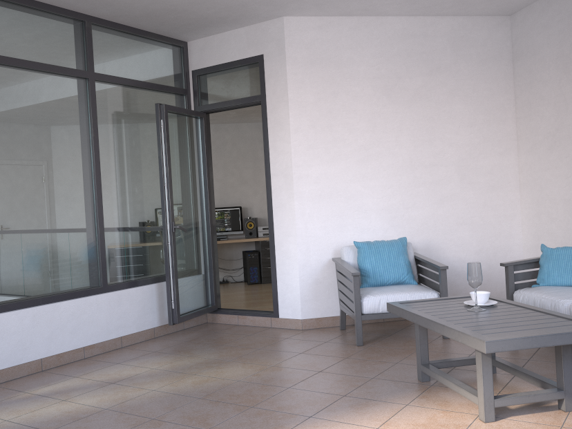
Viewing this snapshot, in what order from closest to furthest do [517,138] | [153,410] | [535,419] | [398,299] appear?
[535,419] < [153,410] < [398,299] < [517,138]

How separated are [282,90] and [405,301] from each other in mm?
2473

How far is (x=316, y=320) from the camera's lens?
5.71 m

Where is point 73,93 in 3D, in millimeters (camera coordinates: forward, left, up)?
(5099, 1783, 1015)

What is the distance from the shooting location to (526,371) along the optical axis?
3.62 metres

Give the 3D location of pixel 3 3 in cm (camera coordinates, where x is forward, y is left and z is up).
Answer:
(459, 214, 160)

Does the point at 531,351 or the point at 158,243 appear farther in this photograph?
the point at 158,243

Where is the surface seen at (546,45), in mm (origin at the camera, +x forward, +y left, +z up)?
(5585, -2351, 1531)

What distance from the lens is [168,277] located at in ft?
18.2

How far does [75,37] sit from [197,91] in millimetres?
1424

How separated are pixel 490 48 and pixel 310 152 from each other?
82.8 inches

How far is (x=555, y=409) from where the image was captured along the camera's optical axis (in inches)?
130

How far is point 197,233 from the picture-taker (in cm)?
603

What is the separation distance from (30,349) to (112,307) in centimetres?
83

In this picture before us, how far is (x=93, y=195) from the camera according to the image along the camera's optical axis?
5230mm

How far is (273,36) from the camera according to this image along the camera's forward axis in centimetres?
570

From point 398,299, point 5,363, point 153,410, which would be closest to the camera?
point 153,410

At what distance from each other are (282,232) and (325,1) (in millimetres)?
2093

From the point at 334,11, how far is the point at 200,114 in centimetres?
163

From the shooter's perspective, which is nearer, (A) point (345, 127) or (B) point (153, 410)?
(B) point (153, 410)

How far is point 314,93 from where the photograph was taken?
570 centimetres

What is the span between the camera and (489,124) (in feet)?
19.9

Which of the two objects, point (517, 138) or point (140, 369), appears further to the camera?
point (517, 138)
